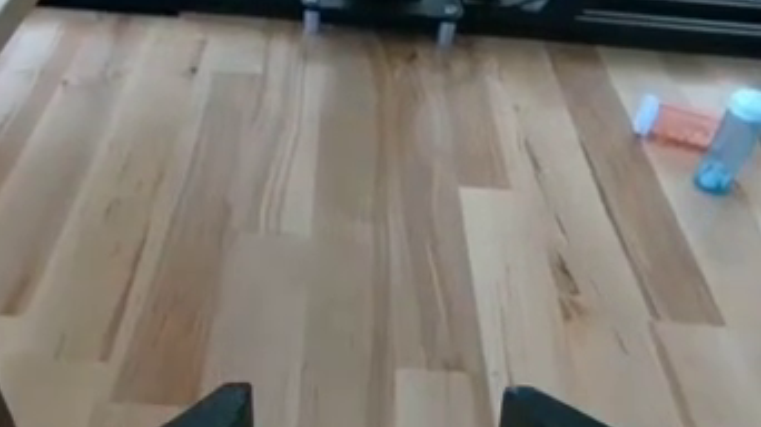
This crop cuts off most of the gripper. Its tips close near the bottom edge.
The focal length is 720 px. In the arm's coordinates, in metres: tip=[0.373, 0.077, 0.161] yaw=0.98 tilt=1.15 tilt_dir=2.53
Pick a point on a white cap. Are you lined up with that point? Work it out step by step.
White cap: pixel (753, 103)
Going straight down, the gripper lands: below the image
Offset right in the image ~ 0.242 m
Offset up in the image ~ 0.310 m
Image right, in the arm's axes = (cos(yaw), sin(yaw)) = (cos(0.98), sin(0.98)) = (0.557, 0.830)
Image up, in the arm's axes = (-sin(yaw), cos(yaw)) = (-0.830, 0.557)
Move = offset right * image right + offset up * image up = 0.242 * (0.557, 0.830) + 0.310 * (-0.830, 0.557) = (-0.123, 0.374) m
Target = tip + move = (0.373, 0.077) + (-0.123, 0.374) = (0.250, 0.451) m
Length of the move = sqrt((-0.123)**2 + 0.374**2) = 0.394 m
Lined up (within 0.02 m)? 0.394 >= 0.02, so no
